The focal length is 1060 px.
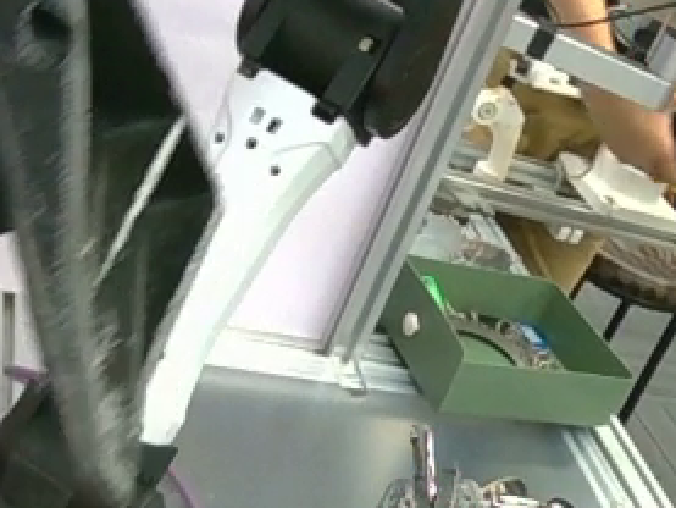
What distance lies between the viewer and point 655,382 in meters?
2.95

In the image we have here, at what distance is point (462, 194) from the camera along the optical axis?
53.35 inches

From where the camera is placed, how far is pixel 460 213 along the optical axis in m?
1.32

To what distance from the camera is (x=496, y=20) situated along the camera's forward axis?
0.82 m

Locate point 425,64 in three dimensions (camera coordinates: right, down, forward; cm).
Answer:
(4.7, -9.7, 55.5)

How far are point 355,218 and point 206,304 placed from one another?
370 millimetres

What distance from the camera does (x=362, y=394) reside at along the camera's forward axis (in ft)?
3.01

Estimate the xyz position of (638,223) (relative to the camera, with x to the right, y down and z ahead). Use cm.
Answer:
(42.7, -4.3, 146.8)

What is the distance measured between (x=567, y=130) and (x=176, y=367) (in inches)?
42.32

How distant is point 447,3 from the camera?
21.18 inches

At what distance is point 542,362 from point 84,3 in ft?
2.94

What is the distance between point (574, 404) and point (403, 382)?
0.16m

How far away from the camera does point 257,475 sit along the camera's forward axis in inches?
30.72

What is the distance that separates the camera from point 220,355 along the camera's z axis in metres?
0.89

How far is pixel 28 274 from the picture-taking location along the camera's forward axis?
7.38 inches

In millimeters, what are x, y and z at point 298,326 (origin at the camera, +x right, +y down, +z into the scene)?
(-32, 65, 940)
